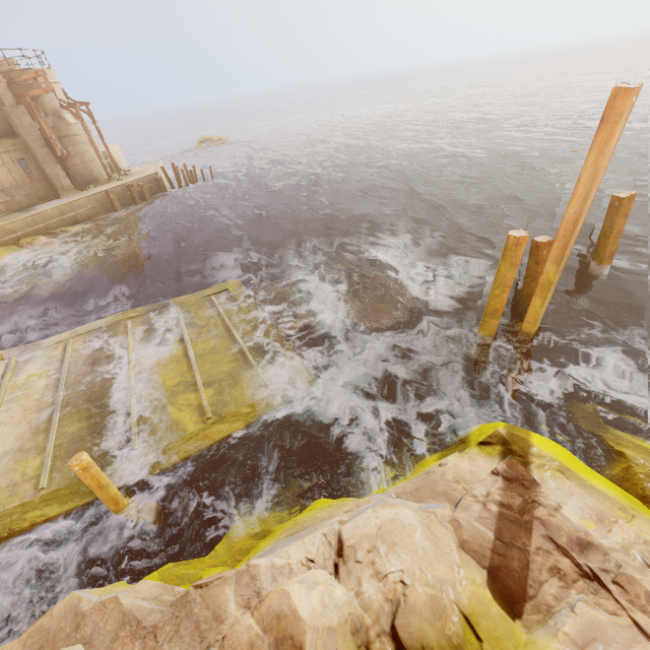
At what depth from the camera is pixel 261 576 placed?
144 inches

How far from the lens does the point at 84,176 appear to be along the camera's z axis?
2370cm

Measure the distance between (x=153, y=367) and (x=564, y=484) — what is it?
949 centimetres

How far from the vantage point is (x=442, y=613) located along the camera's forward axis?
3322mm

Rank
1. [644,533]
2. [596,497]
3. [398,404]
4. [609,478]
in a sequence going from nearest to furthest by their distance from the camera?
1. [644,533]
2. [596,497]
3. [609,478]
4. [398,404]

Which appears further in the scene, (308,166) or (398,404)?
(308,166)

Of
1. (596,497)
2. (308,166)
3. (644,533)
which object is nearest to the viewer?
(644,533)

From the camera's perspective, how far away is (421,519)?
4.26 meters

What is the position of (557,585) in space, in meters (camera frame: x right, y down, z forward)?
(2.56, 2.88, 3.59)

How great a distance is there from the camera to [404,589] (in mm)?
3564

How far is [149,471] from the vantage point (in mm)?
6570

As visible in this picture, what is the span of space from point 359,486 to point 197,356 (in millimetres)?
5775

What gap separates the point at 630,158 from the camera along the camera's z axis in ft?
70.1

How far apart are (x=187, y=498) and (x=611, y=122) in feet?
34.9

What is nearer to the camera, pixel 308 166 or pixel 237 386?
pixel 237 386

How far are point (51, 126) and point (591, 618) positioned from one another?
105ft

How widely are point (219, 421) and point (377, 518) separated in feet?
14.3

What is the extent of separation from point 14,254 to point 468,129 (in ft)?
140

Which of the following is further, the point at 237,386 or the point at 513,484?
the point at 237,386

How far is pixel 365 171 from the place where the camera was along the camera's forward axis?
90.7ft

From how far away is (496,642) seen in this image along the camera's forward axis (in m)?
3.17

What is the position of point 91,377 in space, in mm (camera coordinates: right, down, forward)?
(-6483, 1455, 9039)

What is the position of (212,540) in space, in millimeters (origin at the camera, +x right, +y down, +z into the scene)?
(-2153, 4140, 6234)
